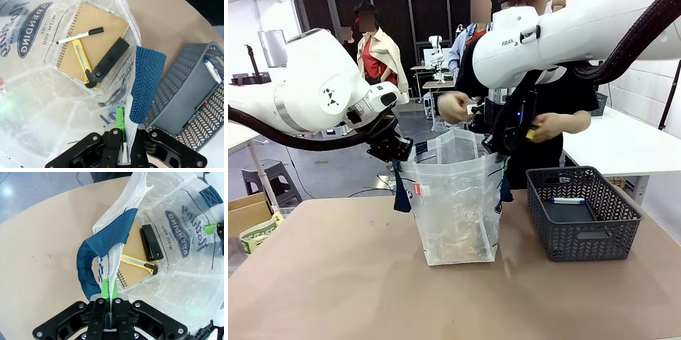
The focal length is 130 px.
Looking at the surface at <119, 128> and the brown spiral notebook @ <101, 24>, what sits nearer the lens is the surface at <119, 128>.
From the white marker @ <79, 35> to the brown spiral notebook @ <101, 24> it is 0.067 m.
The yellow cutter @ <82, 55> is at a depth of 0.340 m.
